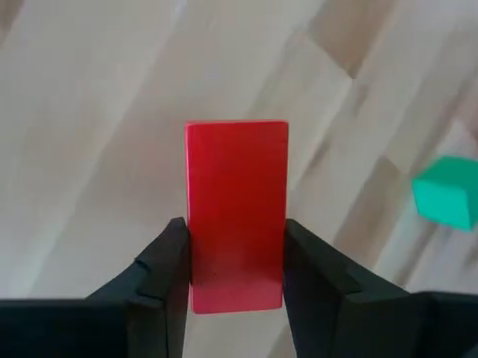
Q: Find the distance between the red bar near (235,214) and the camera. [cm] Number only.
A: 9.4
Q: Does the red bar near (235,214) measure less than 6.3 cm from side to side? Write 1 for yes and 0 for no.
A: 1
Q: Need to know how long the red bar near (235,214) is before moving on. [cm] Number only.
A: 5.7
